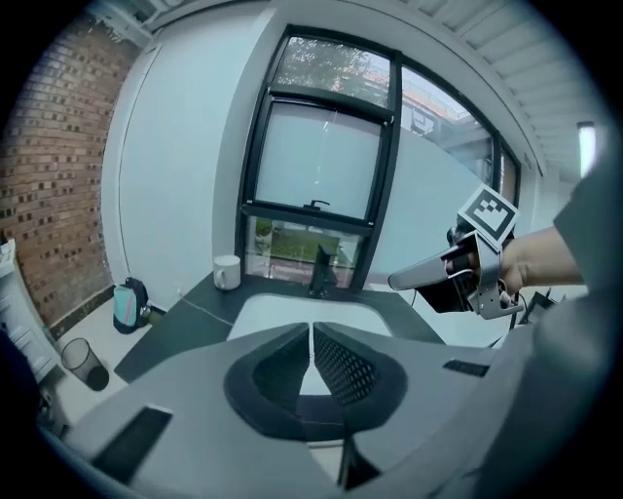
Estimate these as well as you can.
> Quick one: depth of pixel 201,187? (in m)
0.691
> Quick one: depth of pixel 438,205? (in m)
1.157
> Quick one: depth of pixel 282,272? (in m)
1.271
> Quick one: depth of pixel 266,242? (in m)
1.185
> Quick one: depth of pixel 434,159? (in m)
1.030
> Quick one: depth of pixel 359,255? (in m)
1.251
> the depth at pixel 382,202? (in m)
1.059
